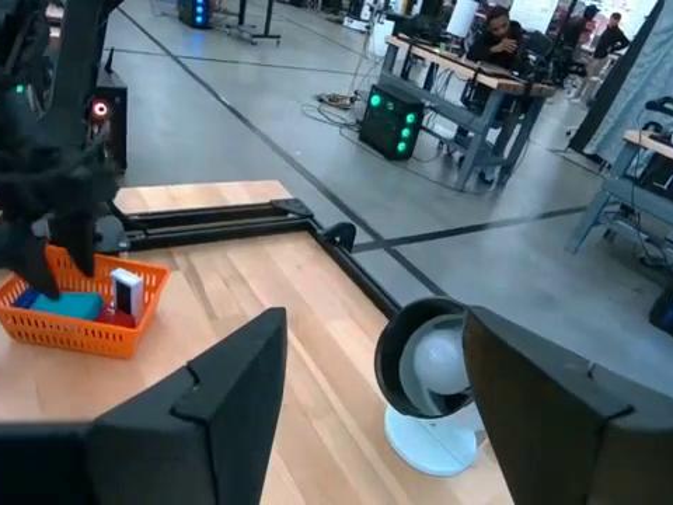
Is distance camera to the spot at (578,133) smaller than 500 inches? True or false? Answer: true
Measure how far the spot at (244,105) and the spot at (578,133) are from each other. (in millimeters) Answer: About 3783 millimeters apart.
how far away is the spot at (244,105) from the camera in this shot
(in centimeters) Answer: The camera is 393.2 centimeters from the spot at (244,105).
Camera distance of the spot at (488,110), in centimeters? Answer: Looks like 323.4 centimeters.
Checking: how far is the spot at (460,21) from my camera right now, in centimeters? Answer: That's 334.3 centimeters.
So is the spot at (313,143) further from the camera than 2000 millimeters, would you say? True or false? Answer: true
